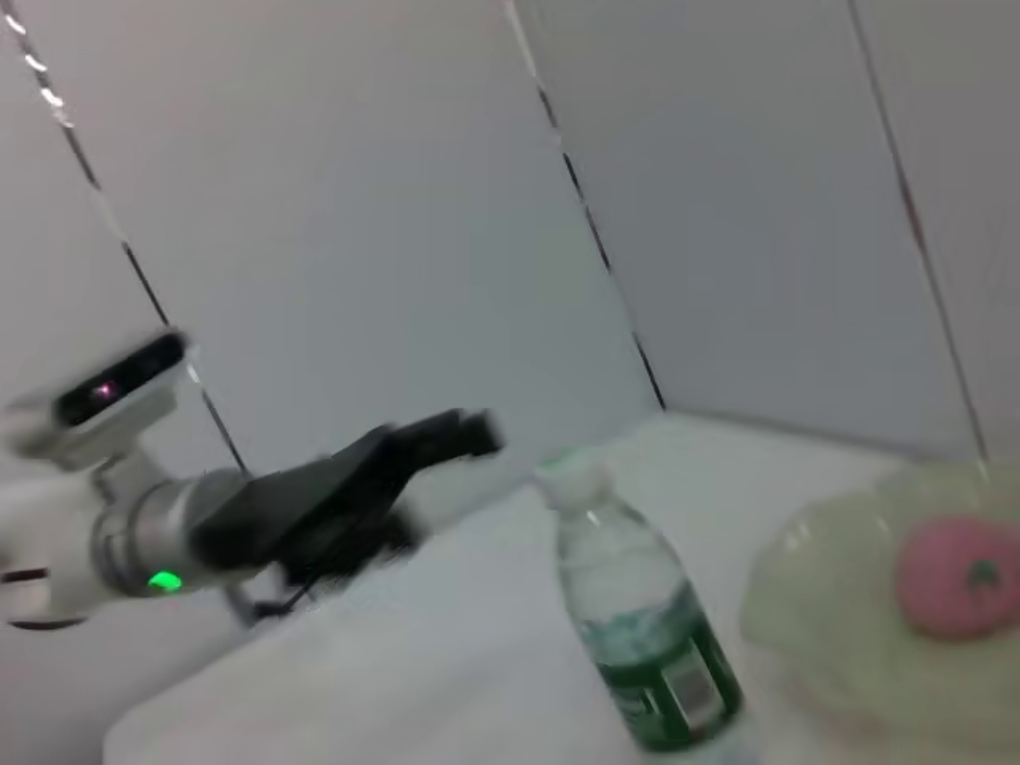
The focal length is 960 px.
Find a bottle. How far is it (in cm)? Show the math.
Pixel: (631, 604)
Endpoints: (577, 628), (684, 574)
Apparent size = √((684 - 577)² + (628 - 574)²) = 120 px
True size ≈ 5.5 cm
Distance = focal length · true size / apparent size = 960 · 5.5 / 120 = 44.0 cm
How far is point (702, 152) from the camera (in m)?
0.767
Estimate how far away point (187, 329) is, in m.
0.821
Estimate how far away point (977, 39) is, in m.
0.522
